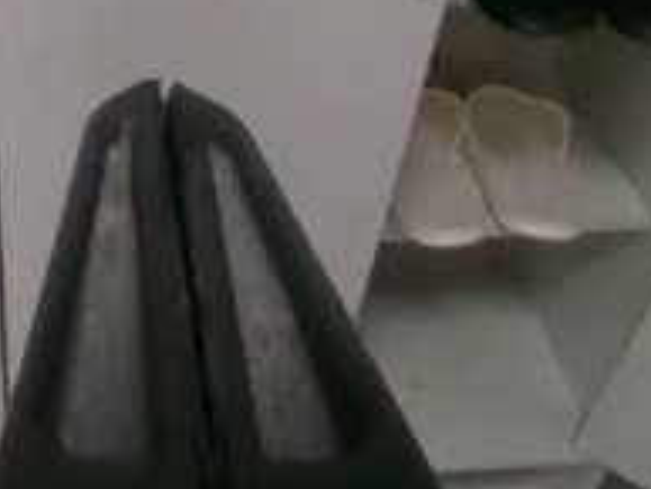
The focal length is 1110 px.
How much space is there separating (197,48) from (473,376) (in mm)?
544

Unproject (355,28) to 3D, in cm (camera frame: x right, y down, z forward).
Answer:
(1.5, -11.6, 60.6)

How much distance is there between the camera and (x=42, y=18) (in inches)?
21.29

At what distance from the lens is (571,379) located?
1.039 meters

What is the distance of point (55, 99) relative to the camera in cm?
58.1

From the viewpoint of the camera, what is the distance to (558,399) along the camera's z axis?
1.043 metres

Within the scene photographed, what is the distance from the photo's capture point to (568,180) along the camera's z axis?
90.3 cm

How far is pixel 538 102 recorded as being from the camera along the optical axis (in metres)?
0.918

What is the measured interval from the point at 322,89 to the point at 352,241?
0.131 metres

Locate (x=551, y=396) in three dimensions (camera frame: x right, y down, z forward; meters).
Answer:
(0.189, 0.131, 1.044)

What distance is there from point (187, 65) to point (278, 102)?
63 mm

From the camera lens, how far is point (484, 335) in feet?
3.539

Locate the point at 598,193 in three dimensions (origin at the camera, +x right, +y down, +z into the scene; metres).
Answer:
(0.202, -0.040, 0.916)

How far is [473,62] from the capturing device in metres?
0.989

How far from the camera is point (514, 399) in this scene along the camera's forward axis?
3.400 ft
